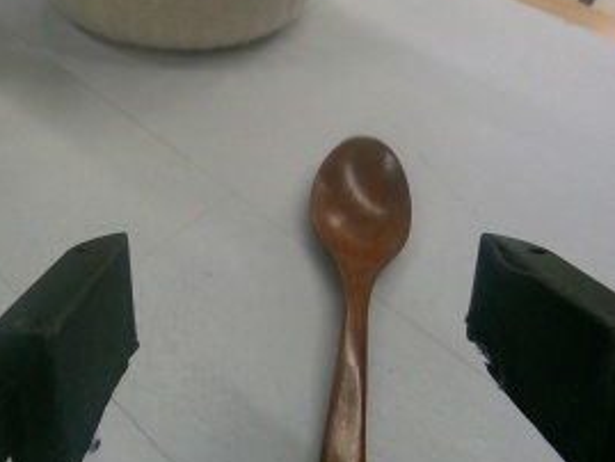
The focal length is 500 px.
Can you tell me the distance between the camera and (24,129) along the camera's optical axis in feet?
0.712

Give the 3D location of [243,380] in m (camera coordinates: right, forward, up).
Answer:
(-0.021, 0.161, -0.049)

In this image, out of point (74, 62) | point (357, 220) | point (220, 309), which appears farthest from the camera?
point (74, 62)

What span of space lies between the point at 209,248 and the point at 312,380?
0.065m

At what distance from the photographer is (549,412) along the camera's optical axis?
83 millimetres

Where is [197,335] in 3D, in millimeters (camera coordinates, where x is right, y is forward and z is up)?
(-38, 168, -36)

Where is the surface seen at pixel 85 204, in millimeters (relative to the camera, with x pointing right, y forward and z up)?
(-91, 195, 11)

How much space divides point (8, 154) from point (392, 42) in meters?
0.229

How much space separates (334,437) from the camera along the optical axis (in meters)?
0.150

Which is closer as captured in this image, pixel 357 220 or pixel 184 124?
pixel 357 220

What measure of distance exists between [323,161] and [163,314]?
9.4 cm

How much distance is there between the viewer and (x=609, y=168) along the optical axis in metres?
0.267

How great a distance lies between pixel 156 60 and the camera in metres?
0.265

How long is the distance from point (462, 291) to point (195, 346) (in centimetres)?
10.5

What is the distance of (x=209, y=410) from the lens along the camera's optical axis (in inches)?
6.01

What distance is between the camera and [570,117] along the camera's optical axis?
291 millimetres

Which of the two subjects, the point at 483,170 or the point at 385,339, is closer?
the point at 385,339

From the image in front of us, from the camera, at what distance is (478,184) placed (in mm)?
243

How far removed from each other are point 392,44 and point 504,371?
26.0 cm

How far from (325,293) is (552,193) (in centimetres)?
13.0

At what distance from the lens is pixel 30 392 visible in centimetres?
6.4

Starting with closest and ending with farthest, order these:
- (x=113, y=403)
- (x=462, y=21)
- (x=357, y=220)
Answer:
(x=113, y=403) < (x=357, y=220) < (x=462, y=21)

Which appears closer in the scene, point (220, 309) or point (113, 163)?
point (220, 309)
